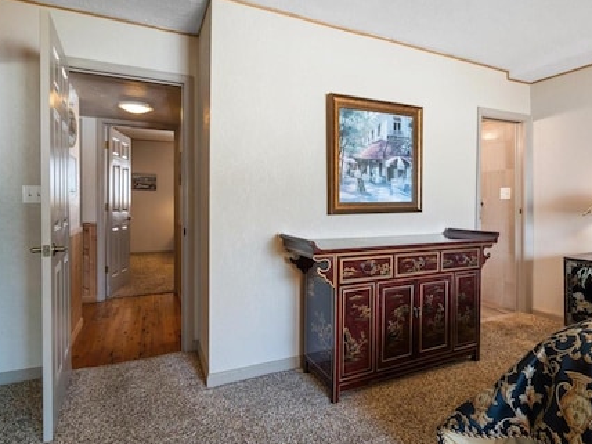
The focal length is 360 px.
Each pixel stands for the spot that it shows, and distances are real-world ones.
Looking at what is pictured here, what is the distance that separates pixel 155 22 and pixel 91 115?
2212 mm

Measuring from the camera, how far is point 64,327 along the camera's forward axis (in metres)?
2.28

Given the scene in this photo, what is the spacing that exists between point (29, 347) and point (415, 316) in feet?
8.34

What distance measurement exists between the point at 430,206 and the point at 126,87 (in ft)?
9.50

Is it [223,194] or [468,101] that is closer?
[223,194]

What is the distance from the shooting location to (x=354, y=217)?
8.93 ft

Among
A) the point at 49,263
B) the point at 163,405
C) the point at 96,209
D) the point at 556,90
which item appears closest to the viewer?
the point at 49,263

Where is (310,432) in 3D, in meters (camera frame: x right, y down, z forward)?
(0.08, 1.06, 1.88)

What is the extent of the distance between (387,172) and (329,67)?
910 mm

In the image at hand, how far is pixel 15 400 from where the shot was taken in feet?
7.41

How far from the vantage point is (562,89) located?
3.31 meters

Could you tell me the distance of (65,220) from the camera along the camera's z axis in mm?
2383

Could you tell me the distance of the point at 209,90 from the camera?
2285mm

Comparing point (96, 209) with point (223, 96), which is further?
point (96, 209)

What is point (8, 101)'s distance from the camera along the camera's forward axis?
2372 mm

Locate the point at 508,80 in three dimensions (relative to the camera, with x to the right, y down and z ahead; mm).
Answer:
(2115, -1404, 3440)

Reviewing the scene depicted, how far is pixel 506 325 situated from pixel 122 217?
4.67m

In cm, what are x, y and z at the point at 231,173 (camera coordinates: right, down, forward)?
(-41, -32, 234)

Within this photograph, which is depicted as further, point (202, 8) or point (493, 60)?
point (493, 60)

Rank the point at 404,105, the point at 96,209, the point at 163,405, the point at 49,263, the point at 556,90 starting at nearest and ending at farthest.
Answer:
the point at 49,263 → the point at 163,405 → the point at 404,105 → the point at 556,90 → the point at 96,209

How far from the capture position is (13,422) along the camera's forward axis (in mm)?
2030

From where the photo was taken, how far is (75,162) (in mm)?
3542

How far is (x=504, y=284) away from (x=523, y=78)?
2144 millimetres
